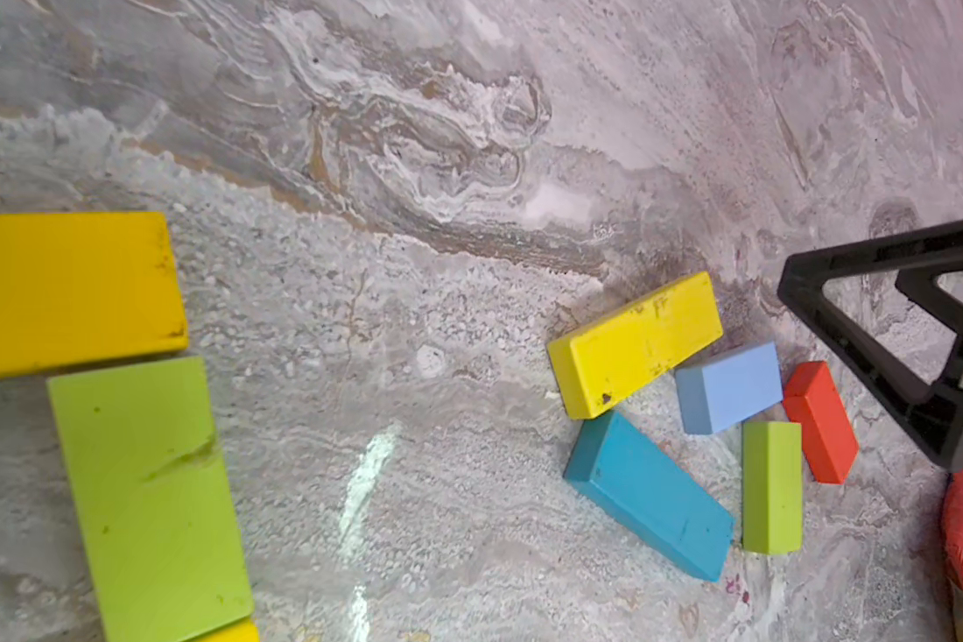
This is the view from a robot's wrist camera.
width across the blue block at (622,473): 3 cm
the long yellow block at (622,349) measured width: 3 cm
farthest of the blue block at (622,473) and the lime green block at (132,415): the blue block
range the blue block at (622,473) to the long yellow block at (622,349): 4 cm
